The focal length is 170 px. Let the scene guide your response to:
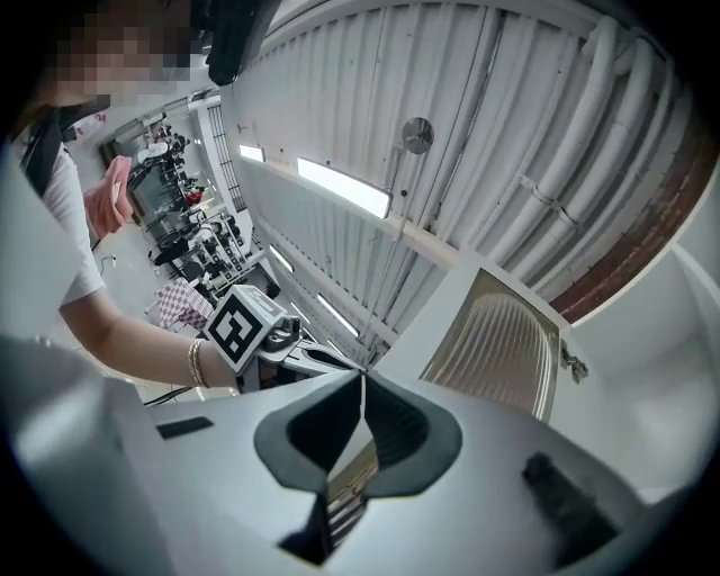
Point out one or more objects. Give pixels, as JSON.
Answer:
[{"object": "cabinet door", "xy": [496, 350]}]

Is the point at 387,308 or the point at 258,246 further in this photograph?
the point at 258,246

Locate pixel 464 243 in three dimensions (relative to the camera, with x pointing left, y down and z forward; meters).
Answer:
(-0.861, -0.367, 1.297)

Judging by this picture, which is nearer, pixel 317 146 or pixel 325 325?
pixel 317 146

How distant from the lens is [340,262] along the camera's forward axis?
114.47 inches

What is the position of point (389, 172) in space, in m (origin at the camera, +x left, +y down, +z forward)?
(-0.243, -1.031, 1.356)

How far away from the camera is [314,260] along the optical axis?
11.937 ft

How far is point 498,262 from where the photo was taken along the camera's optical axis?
0.81 metres

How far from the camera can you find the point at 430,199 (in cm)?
126.9

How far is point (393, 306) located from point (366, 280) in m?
0.59

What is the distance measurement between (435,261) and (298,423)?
4.826ft

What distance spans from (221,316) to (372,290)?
2592mm

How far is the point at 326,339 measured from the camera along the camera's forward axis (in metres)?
4.73

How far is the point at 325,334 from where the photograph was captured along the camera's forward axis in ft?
15.69

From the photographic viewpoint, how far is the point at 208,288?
13.211 feet

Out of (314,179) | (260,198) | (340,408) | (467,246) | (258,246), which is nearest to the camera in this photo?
(340,408)

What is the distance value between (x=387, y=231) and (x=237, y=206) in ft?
15.94

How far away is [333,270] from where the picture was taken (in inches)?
129.09
